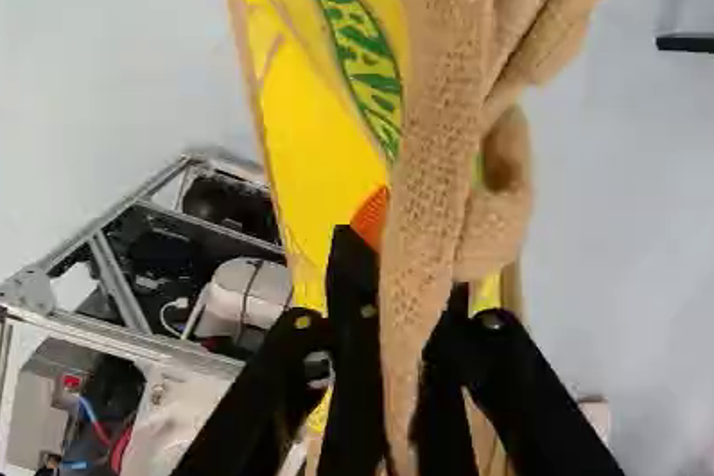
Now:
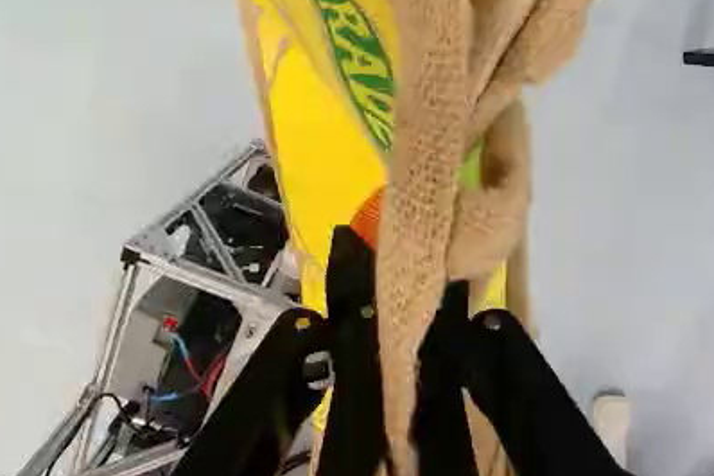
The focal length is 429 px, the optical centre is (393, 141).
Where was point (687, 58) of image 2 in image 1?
[661, 43]
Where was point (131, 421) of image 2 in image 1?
out of view
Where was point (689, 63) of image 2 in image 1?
[663, 49]
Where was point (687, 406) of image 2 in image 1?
[669, 407]
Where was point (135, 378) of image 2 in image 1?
[34, 446]
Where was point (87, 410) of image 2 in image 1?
out of view
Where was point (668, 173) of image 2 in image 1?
[644, 167]
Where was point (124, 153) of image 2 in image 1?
[38, 169]
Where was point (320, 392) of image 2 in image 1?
on the gripper
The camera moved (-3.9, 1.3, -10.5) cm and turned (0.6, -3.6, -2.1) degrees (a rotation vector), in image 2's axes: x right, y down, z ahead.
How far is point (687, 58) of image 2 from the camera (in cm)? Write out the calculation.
In image 1: (661, 43)
Lens distortion: small
Corrected for the turn = (661, 43) rotated by (-0.6, 3.6, 2.1) degrees = (703, 54)
Shift in x = 703 − 687 = 16 px
Pixels from centre = 703 − 393 = 310 px
Depth = (focal length × move right − pixels from centre × move ahead) ÷ shift = (429 × (-3.9) − 310 × (-10.5)) ÷ 16 = (-1673.1 − (-3255)) ÷ 16 = 1581.9 ÷ 16 = 98.9 cm
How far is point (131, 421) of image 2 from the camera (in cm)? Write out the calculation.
In image 1: out of view, so can't triangulate
Depth ≈ 75.5 cm
